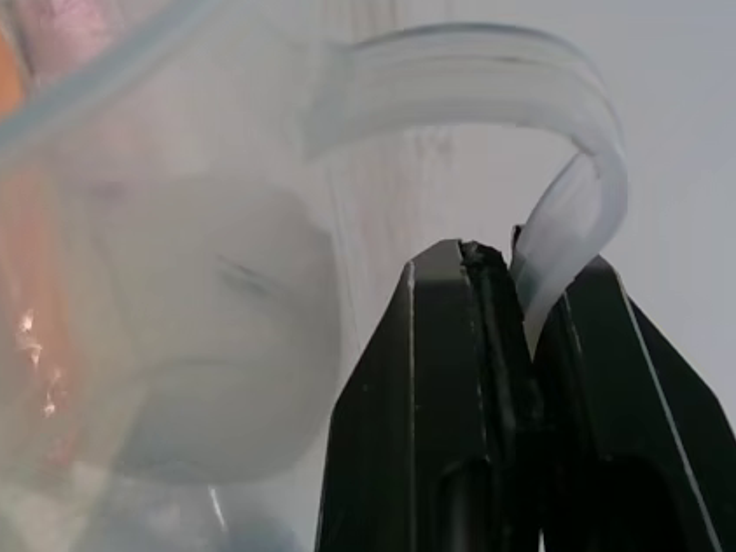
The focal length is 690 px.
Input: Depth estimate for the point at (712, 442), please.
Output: roughly 2.3 in
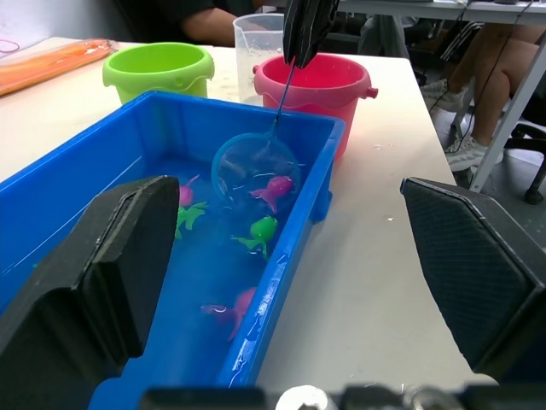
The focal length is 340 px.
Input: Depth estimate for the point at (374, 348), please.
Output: roughly 8.0 in
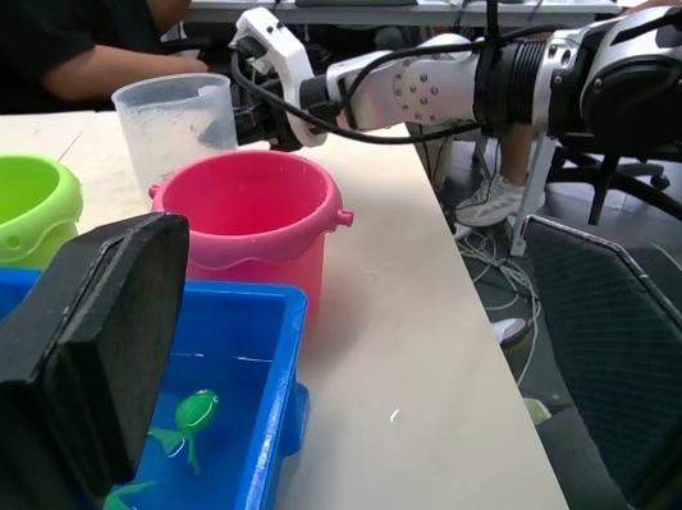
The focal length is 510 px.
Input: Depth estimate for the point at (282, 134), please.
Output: roughly 16.4 in
